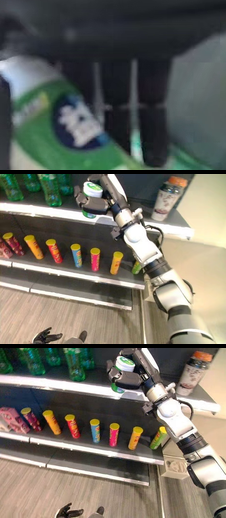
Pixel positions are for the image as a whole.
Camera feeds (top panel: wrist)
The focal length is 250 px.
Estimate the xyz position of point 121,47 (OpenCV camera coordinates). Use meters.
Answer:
(0.002, -0.010, 0.069)

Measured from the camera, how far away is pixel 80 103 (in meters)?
0.091

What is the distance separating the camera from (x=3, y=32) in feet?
0.211

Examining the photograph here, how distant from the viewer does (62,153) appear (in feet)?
0.252

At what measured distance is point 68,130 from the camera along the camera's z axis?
0.082 meters

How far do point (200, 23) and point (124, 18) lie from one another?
0.73 inches

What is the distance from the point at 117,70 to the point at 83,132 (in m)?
0.040

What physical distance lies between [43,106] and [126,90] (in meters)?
0.048

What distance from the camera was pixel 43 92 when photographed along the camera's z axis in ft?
0.283

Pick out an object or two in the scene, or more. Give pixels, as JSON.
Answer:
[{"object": "canister", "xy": [76, 168]}]

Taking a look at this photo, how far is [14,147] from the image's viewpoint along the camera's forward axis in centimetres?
7.9

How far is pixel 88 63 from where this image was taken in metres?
0.109

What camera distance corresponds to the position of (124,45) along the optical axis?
6.7 cm

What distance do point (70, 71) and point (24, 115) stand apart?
0.034 metres

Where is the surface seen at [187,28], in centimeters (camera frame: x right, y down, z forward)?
(1.8, -1.4, 6.2)
